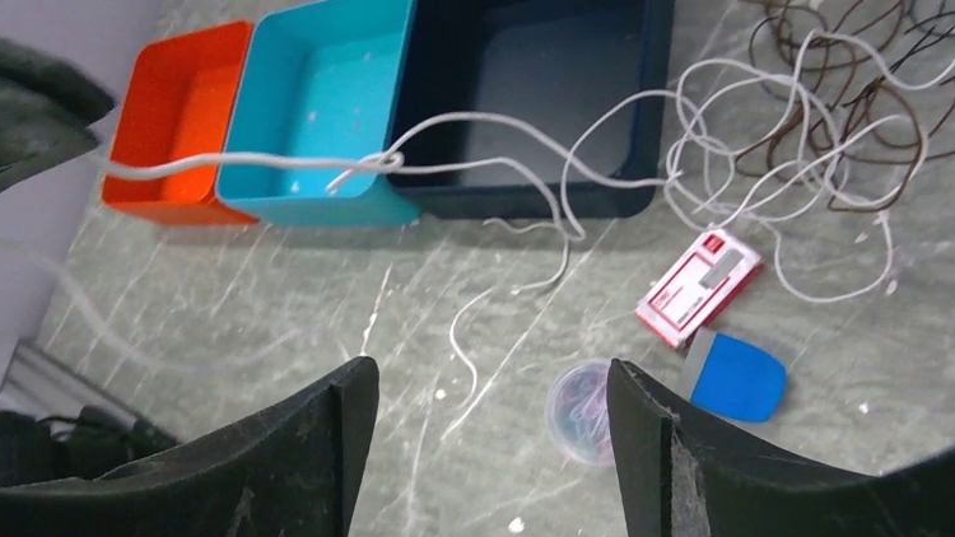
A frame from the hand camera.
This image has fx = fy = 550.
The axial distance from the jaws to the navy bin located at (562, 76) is 12.4 inches.
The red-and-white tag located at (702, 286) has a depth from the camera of 12.8 inches.
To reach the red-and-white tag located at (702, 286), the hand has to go right.
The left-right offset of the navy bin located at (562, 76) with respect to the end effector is 1.6 inches right.
